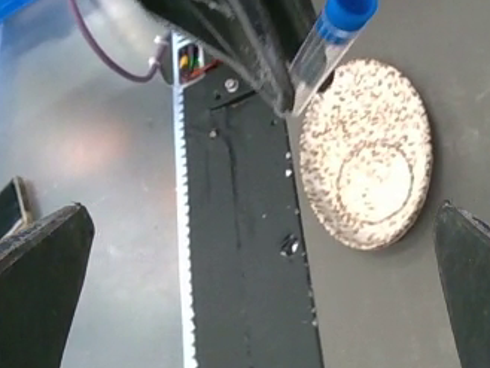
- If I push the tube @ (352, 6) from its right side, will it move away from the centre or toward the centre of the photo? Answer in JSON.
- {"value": "toward the centre"}
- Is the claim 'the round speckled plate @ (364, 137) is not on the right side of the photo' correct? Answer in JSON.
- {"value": "no"}
